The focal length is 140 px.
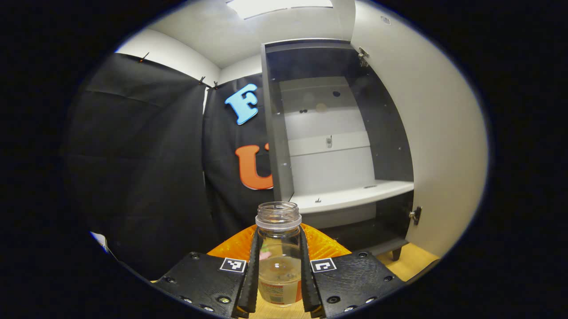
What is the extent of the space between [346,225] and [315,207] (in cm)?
34.7

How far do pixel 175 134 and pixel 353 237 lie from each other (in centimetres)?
101.7

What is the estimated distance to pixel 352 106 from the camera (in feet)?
1.693

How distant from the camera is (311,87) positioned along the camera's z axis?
0.555 metres

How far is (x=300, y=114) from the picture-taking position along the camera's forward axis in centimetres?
55.3

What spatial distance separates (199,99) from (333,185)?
1.037m

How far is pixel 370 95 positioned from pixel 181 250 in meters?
1.267

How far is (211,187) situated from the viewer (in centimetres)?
80.6

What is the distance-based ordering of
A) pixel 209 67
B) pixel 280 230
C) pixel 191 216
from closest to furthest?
pixel 280 230 → pixel 191 216 → pixel 209 67

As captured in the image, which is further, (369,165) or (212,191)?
(212,191)

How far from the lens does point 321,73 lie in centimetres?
52.0

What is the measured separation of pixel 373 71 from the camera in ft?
0.965

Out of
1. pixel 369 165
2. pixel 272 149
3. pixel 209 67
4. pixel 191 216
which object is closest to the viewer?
pixel 272 149

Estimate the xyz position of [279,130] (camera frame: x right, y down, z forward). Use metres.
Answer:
(-0.008, -0.090, 0.368)

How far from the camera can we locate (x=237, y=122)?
2.761 ft

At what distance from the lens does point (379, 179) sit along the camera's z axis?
444 mm

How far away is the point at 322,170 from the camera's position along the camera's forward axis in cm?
52.2

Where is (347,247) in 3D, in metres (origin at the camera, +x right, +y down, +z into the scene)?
(0.192, 0.291, 0.309)

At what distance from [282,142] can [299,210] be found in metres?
0.207

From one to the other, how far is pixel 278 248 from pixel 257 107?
88.3 centimetres

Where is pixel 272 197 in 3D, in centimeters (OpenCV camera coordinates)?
(-4.9, 21.8, 70.4)

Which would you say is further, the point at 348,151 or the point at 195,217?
the point at 195,217

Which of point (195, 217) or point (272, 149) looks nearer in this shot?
point (272, 149)
